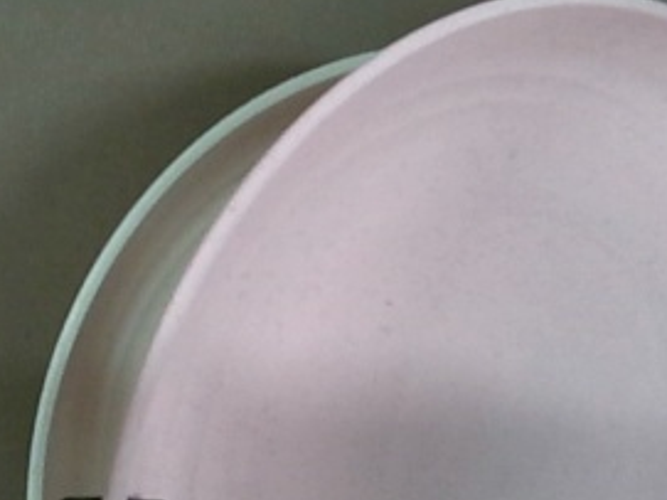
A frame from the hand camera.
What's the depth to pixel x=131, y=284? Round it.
19 cm
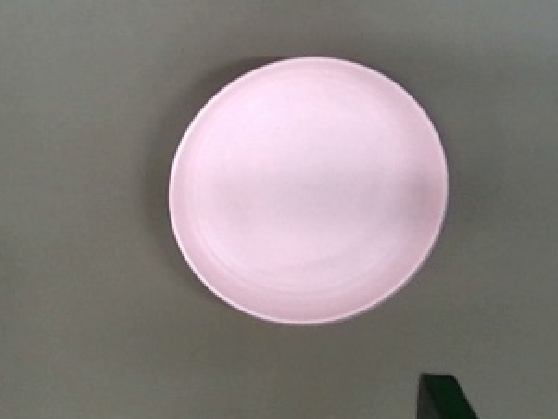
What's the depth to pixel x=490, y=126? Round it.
55 cm
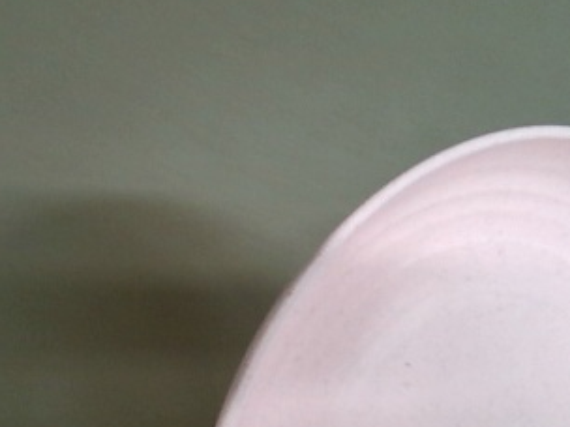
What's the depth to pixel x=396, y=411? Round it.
19 cm
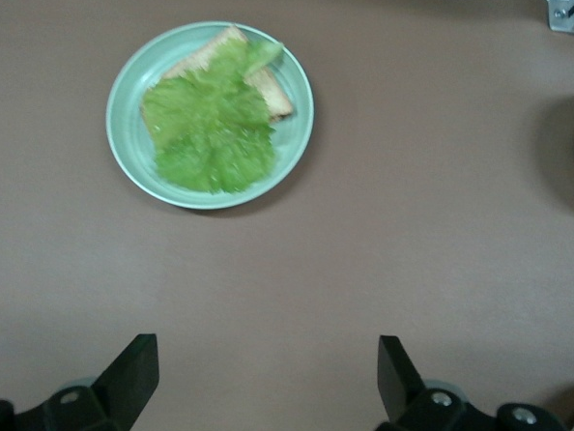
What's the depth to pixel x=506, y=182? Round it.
36 cm
